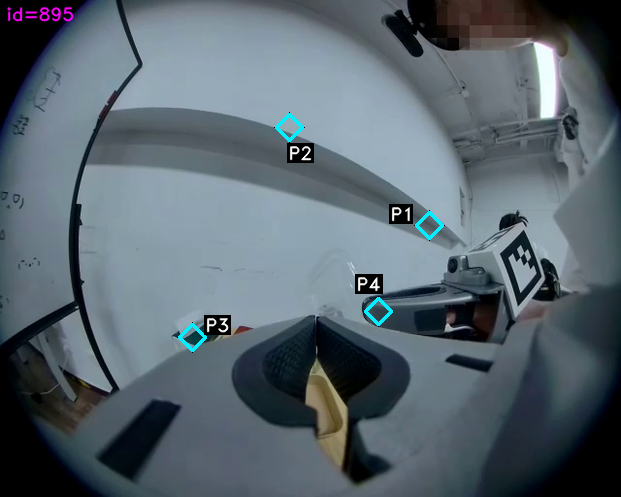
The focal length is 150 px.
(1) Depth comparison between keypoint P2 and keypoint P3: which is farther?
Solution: Keypoint P2.
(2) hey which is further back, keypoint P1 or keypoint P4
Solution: Keypoint P1.
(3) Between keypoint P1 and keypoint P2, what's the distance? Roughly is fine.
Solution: Approx. 1422 millimetres.
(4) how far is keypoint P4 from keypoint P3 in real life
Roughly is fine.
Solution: Approx. 471 millimetres.
